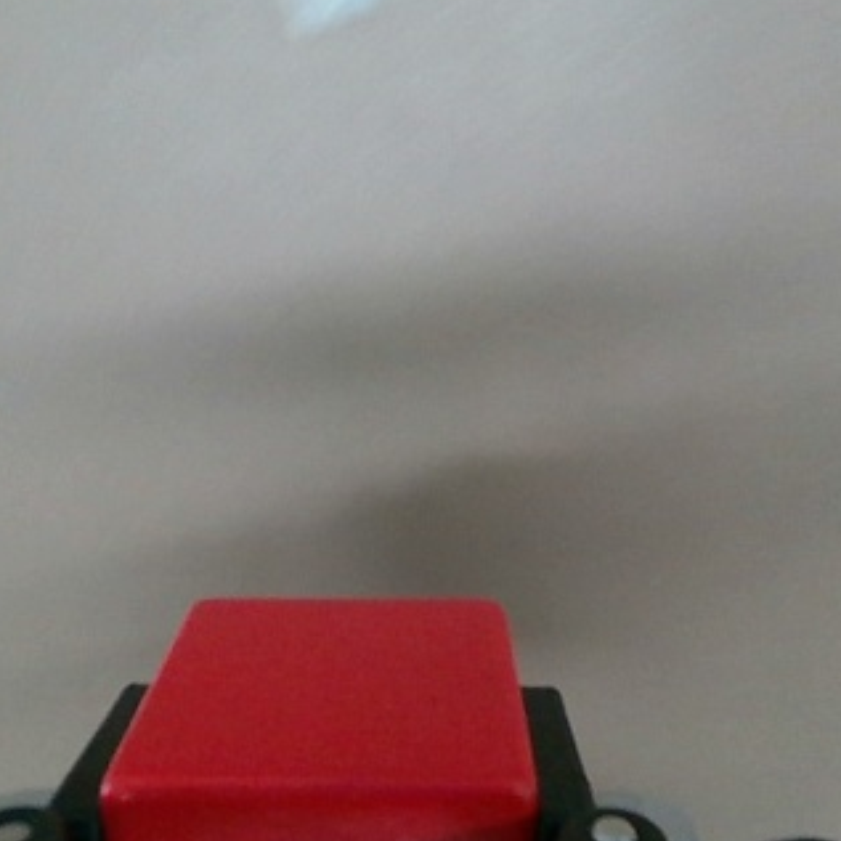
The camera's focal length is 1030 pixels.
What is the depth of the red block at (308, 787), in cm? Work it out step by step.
Actual size ≈ 4.8 cm
Endpoints: (104, 787), (534, 787)
Size in pixels = 534 − 104 = 430 px
Distance = focal length × actual size ÷ size in pixels = 1030 × 4.8 ÷ 430 = 11.5 cm
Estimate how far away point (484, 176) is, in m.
0.28
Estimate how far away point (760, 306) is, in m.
0.29
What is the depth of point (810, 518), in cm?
29.6
